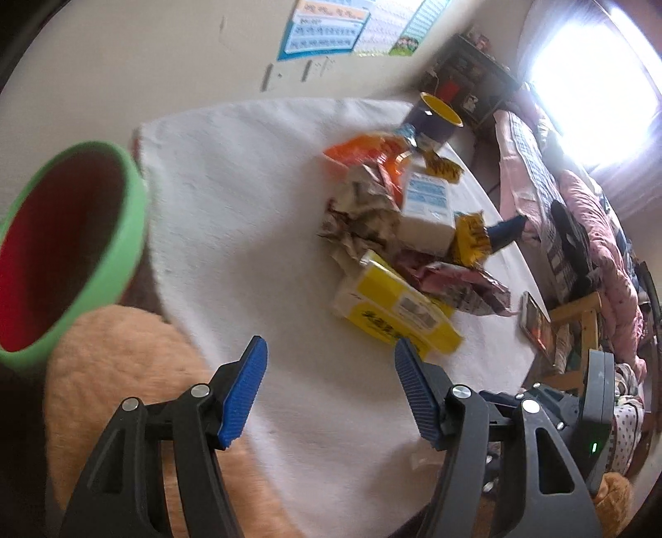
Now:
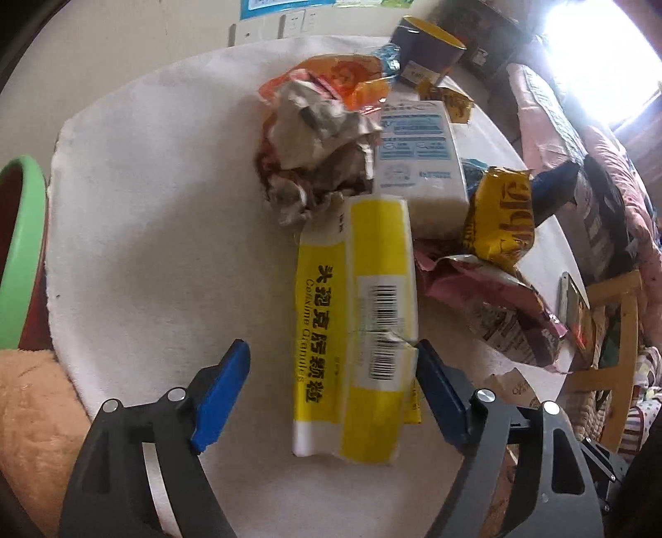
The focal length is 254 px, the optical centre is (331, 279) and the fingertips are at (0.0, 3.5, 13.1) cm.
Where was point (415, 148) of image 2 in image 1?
[428, 199]
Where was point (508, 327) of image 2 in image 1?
[470, 296]
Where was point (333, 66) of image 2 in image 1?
[380, 143]
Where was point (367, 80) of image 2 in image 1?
[400, 154]
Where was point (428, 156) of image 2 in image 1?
[434, 204]
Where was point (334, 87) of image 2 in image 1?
[382, 159]
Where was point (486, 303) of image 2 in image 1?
[452, 285]
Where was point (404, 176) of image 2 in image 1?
[420, 209]
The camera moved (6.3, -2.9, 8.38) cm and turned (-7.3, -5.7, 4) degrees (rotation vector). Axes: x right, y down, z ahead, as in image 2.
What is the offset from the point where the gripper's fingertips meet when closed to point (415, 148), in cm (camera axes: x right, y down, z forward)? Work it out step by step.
In image 1: (428, 199)
Lens distortion: noticeable, but triangulation still works here
With the camera's turn undone = (428, 199) rotated by (7.3, 5.7, -4) degrees = (457, 149)
Disparity in x = 457 − 415 = 42 px
Pixels from centre = 457 − 331 = 126 px
Depth = (focal length × move right − pixels from centre × move ahead) / disparity = (254 × 6.3 − 126 × 8.38) / 42 = (1600.2 − 1055.88) / 42 = 544.32 / 42 = 13.0 cm
Right of the camera ≈ 4.9 cm
Down from the camera ≈ -7.7 cm
From the fingertips = (right, down, depth) − fingertips = (4.9, -7.7, 13.0) − (0.0, 3.5, 13.1) = (4.9, -11.2, -0.1) cm
Is that point where the fingertips would close? no
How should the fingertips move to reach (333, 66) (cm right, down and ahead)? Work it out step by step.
In image 1: (380, 143)
Lens distortion: too large to triangulate
Depth by eye ≈ 14.1 cm
Right of the camera ≈ 0.2 cm
Down from the camera ≈ -16.0 cm
From the fingertips = (right, down, depth) − fingertips = (0.2, -16.0, 14.1) − (0.0, 3.5, 13.1) = (0.2, -19.5, 1.0) cm
Is that point where the fingertips would close? no
